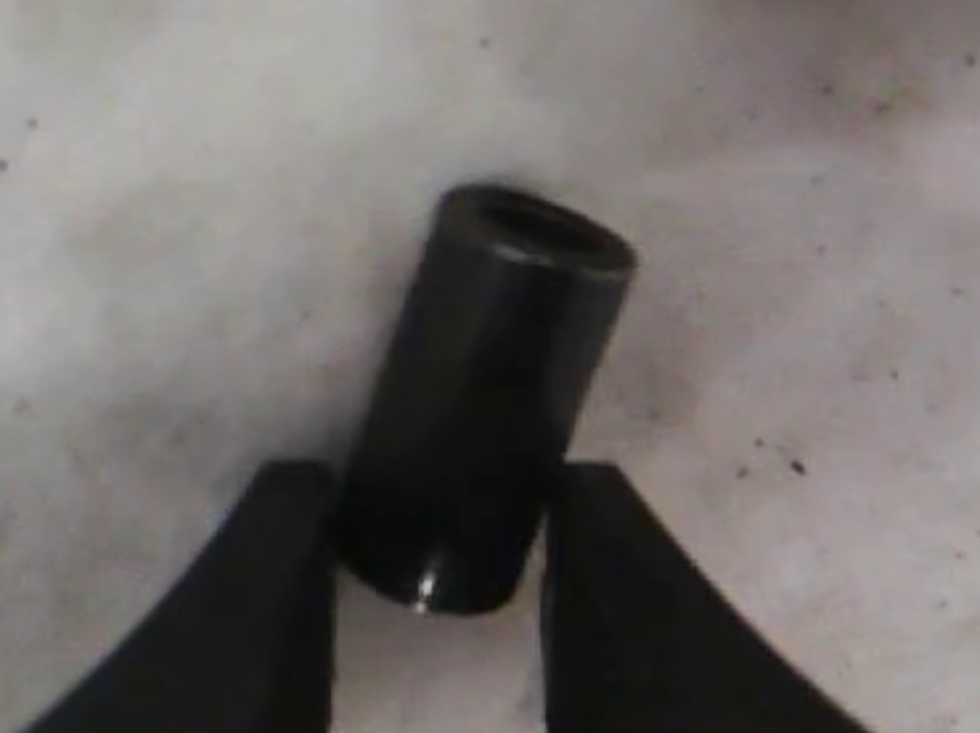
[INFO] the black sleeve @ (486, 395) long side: 37 mm
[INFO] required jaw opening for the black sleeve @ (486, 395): 17 mm
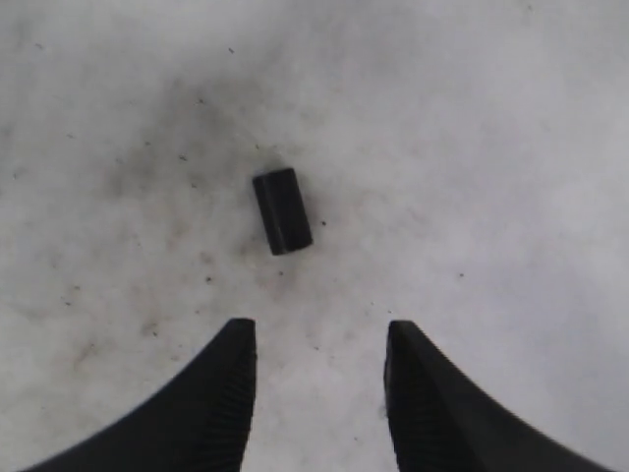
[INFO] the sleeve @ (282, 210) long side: 33 mm
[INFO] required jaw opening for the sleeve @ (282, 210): 18 mm
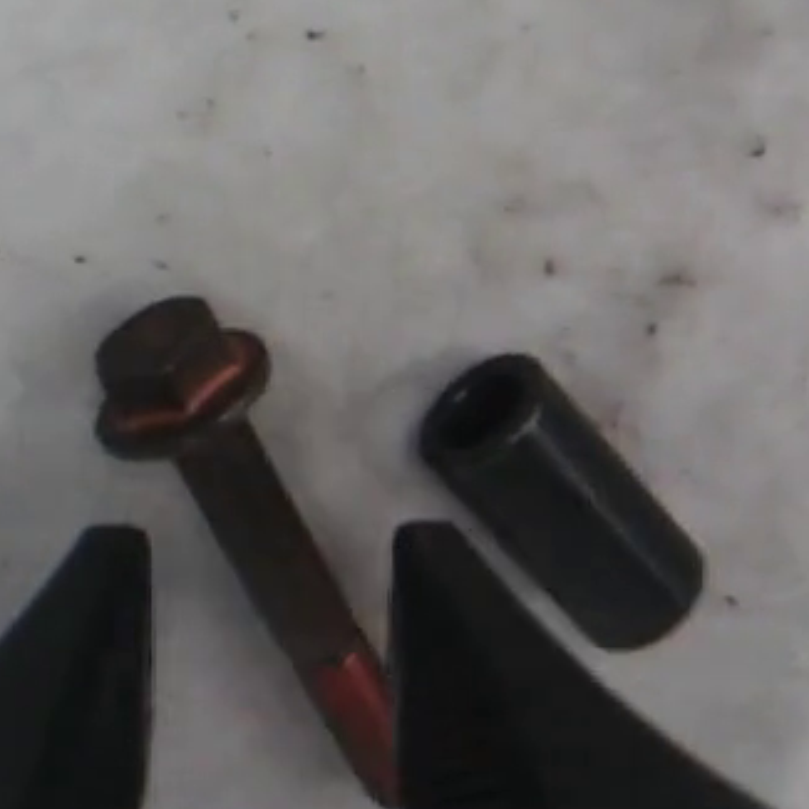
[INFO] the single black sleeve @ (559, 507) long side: 38 mm
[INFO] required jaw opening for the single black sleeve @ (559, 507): 17 mm
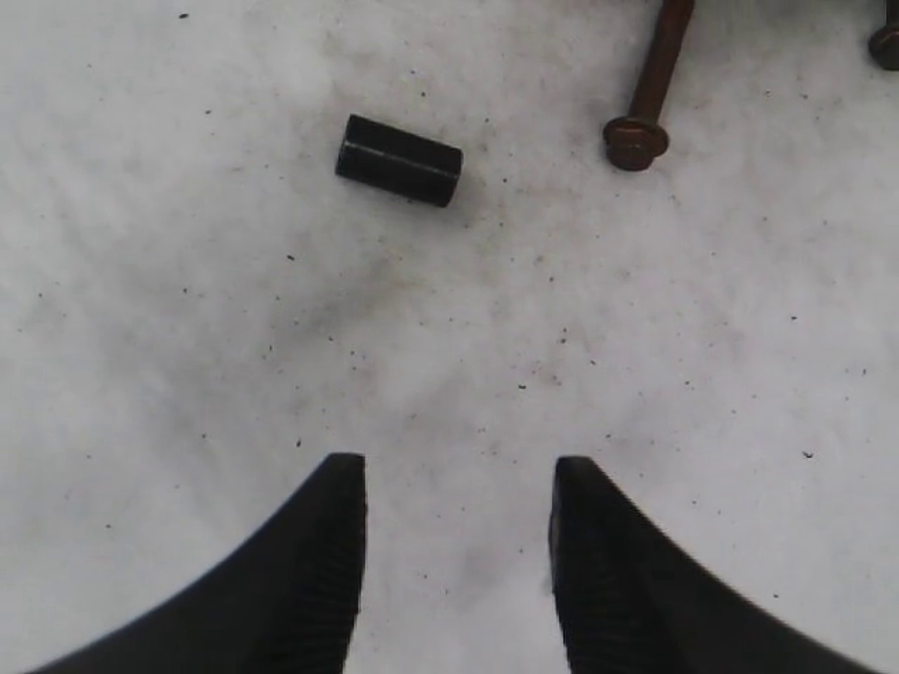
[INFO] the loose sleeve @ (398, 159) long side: 33 mm
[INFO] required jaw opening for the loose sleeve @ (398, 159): 17 mm
